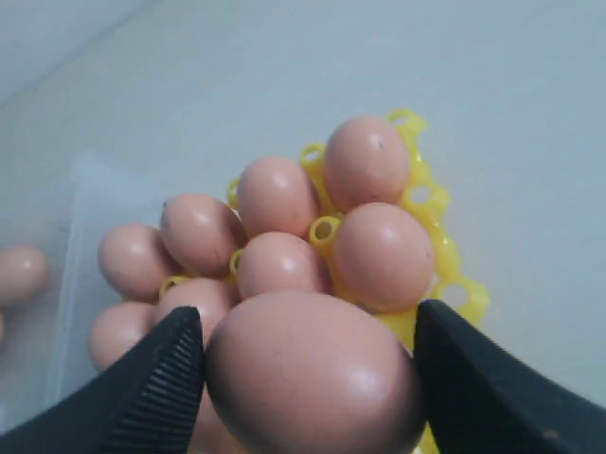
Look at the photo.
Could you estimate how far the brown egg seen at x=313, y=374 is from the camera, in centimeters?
9.5
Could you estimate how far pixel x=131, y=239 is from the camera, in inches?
10.3
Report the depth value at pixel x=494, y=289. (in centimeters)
22.6
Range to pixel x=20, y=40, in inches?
19.2
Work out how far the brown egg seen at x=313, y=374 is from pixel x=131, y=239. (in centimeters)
19.5
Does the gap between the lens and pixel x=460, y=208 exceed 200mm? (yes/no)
yes
